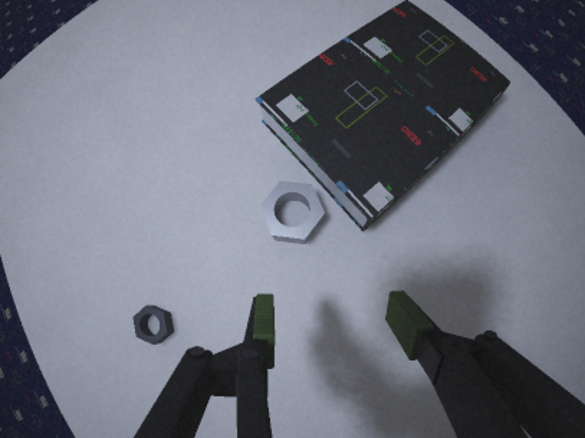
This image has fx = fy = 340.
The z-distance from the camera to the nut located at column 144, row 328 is 227 mm.
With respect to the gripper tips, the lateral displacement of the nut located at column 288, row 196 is 12 mm to the left.
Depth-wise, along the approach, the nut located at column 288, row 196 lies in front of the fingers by 115 mm.
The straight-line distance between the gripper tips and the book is 156 mm.
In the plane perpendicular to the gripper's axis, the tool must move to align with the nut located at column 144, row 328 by 117 mm to the left and 69 mm down.
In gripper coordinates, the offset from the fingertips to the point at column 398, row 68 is 75 mm to the right, 121 mm up and 131 mm forward.
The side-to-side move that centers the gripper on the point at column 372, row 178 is 42 mm to the right.
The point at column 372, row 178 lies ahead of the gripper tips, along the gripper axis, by 92 mm.
